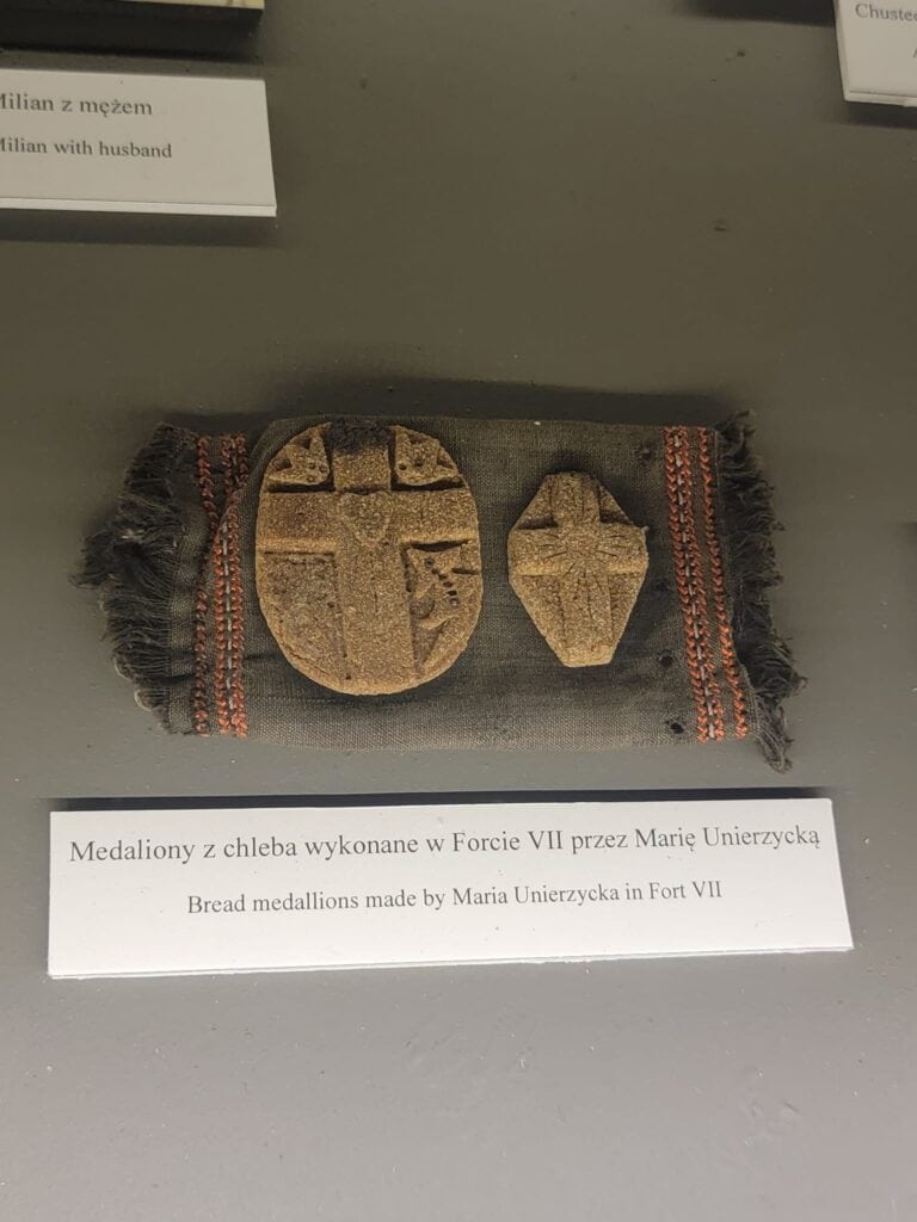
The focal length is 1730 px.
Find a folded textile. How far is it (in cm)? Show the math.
Position in the image: (504, 660)
Opposite edges: (84, 576), (768, 606)
Size in the image = sqrt((768 - 84)^2 + (606 - 576)^2) = 685 px
Physical size: about 11.6 cm
Distance = focal length * physical size / size in the image = 1730 * 11.6 / 685 = 29.3 cm
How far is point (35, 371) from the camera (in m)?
0.30
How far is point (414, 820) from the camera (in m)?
0.29
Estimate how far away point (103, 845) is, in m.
0.28
